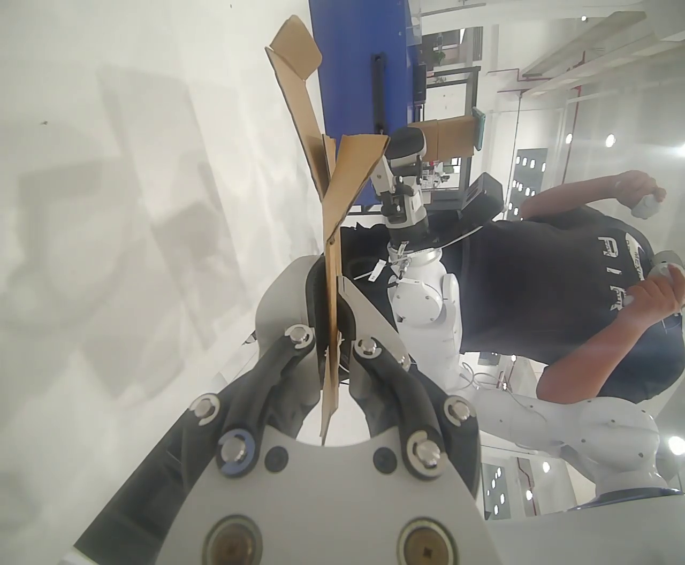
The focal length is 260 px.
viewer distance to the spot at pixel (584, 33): 4.306 m.
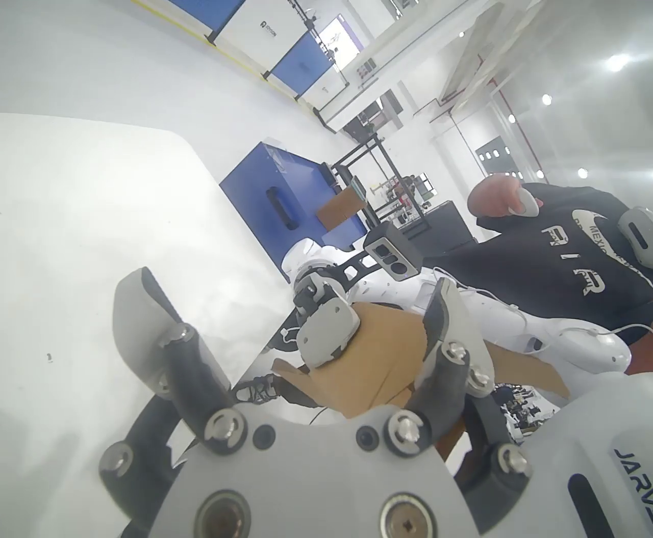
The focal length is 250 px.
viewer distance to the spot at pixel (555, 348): 0.357 m.
